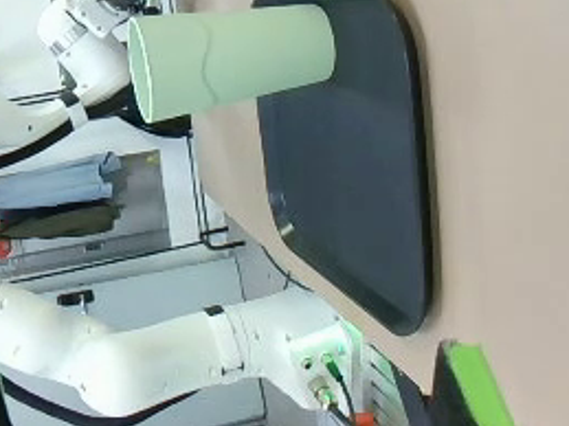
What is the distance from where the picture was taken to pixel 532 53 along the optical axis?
15.86 inches

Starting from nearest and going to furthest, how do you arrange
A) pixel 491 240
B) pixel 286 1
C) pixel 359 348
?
pixel 491 240
pixel 286 1
pixel 359 348

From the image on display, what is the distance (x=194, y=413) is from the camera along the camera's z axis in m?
4.835

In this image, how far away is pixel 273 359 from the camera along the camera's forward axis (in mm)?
1112

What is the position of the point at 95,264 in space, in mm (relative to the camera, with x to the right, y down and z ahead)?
(-1078, 305, 4482)

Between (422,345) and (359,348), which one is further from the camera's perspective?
(359,348)

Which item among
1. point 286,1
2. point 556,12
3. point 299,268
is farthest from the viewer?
point 299,268

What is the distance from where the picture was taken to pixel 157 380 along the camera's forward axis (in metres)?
1.044

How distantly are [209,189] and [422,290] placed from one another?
681 millimetres

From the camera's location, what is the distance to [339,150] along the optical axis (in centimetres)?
67.0

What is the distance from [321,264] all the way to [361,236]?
0.320 feet

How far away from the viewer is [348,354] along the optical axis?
111.4 cm

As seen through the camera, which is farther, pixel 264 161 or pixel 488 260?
pixel 264 161

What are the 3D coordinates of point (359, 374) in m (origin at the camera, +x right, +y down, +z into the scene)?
(0.107, 0.228, 1.107)

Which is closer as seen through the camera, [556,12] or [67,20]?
[556,12]

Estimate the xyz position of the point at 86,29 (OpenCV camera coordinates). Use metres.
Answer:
(-0.299, -0.278, 1.163)

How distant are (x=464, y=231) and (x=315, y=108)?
24.1cm

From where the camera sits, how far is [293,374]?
44.22 inches

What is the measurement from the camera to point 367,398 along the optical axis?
1105 mm

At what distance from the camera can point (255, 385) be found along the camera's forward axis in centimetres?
493.1

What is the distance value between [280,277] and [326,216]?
10.514 ft

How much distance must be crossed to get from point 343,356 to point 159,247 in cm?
357.8

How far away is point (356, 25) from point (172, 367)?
62.2 cm
